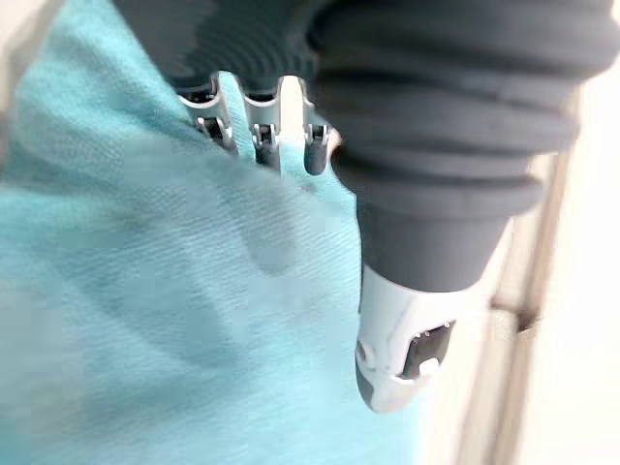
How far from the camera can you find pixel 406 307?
69 mm

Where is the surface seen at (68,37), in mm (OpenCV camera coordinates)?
(-101, -82, 120)

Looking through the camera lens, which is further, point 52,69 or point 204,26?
point 52,69

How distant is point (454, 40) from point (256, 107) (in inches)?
3.30

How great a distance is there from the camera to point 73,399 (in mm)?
108

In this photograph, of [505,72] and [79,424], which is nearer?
[505,72]

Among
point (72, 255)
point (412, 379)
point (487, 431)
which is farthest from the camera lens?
point (487, 431)

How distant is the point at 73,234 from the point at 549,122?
0.153 meters

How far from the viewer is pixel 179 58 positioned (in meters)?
0.076

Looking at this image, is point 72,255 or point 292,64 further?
point 72,255

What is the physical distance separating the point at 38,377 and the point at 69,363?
0.45 inches

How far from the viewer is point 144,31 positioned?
6.7 centimetres

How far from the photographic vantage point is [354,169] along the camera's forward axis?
0.200 feet

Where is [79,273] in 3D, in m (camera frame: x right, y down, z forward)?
(-0.094, 0.014, 0.117)

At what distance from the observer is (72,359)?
0.114 m

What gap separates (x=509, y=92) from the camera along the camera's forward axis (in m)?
0.046

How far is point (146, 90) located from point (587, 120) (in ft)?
2.176

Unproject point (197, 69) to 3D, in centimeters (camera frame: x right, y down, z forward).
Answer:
(-3.2, -4.6, 8.1)

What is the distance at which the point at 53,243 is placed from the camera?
0.384ft

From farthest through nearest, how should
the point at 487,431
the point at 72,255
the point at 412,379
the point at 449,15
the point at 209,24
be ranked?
the point at 487,431 > the point at 72,255 > the point at 412,379 > the point at 209,24 > the point at 449,15

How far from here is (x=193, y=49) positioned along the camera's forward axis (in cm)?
7.1

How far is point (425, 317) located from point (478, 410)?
1.223 feet
